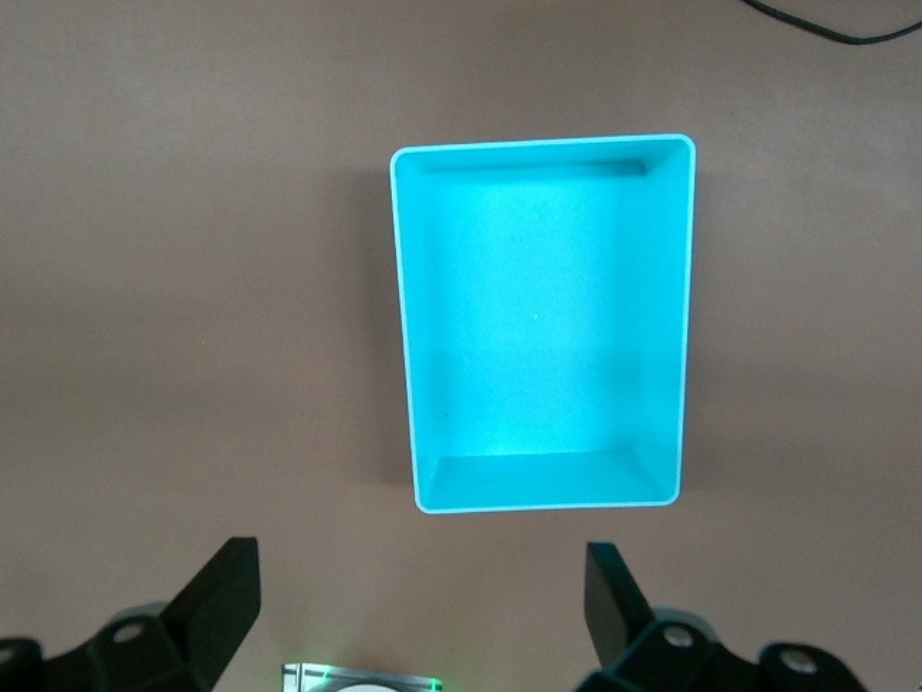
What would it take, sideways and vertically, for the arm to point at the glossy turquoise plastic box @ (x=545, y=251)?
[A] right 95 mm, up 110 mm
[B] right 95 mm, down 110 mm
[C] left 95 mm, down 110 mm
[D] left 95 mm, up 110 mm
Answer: A
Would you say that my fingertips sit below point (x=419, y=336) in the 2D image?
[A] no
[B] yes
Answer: B
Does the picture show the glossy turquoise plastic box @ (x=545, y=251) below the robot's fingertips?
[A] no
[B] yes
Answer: A
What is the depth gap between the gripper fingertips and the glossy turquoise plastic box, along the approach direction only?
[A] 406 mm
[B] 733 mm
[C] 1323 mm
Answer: A
